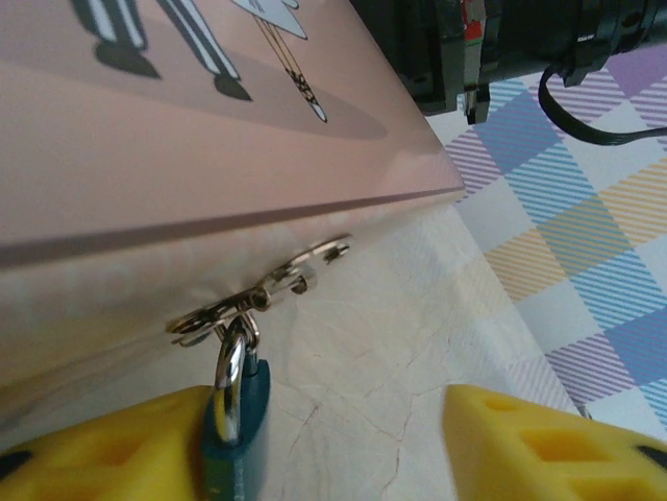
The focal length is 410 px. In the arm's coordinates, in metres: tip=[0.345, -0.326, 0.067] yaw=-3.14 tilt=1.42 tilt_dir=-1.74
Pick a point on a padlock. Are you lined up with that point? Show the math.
Padlock: at (239, 451)
Going straight down, the gripper lands at: (203, 467)
Gap right in the image ≈ -0.020 m (measured parallel to the ground, though from here the point appears right of the landing spot)
Gap up in the image ≈ -0.016 m (measured parallel to the ground, though from here the point appears above the landing spot)
Image right, in the arm's axes = (cos(yaw), sin(yaw)) = (cos(-3.14), sin(-3.14)) = (-1.000, -0.002)
Image up, in the arm's axes = (-sin(yaw), cos(yaw)) = (0.002, -1.000)
Move = gap right × image right + gap up × image up = -0.020 × (-1.000, -0.002) + (-0.016) × (0.002, -1.000) = (0.020, 0.016) m
New position = tip + move = (0.345, -0.326) + (0.020, 0.016) = (0.365, -0.310) m
Length of the move = √(0.020² + 0.016²) = 0.026 m
Lined up (within 0.02 m)? 0.026 ≥ 0.02, so no
